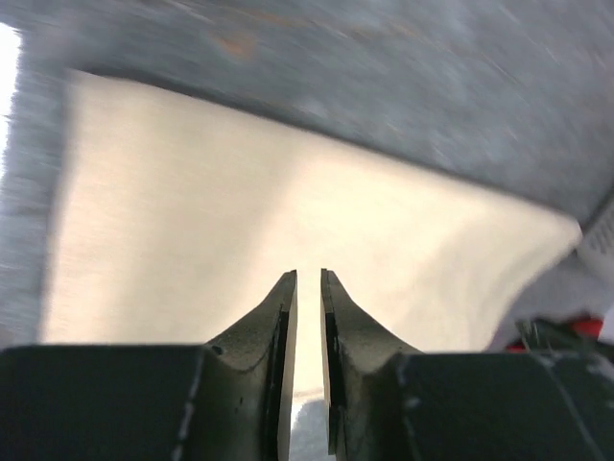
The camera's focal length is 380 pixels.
Looking at the spot at 344,309 and the spot at 544,175, the one further back is the spot at 544,175.
The spot at 241,147 has a depth from the camera of 22 cm.
From the viewpoint of this photo, the spot at 27,301 is 20 cm away.
The estimated depth of the spot at 226,61 from the camera is 19 cm.
In the real scene, the spot at 139,20 and the spot at 344,309 are separated by 16 cm, point to point.
